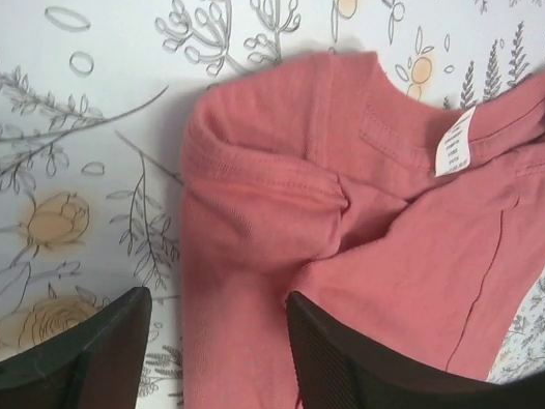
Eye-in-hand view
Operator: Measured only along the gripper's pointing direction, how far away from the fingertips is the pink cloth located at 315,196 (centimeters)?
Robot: 3.2 cm from the fingertips.
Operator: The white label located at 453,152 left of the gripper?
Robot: No
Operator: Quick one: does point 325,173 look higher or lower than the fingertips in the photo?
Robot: Point 325,173 is higher in the photo.
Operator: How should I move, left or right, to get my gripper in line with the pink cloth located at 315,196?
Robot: Right for the pink cloth located at 315,196.
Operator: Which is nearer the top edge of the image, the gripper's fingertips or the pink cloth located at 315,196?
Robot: The pink cloth located at 315,196 is closer to the top edge than the gripper's fingertips.
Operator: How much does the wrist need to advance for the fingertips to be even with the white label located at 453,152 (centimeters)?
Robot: 8.1 cm ahead.
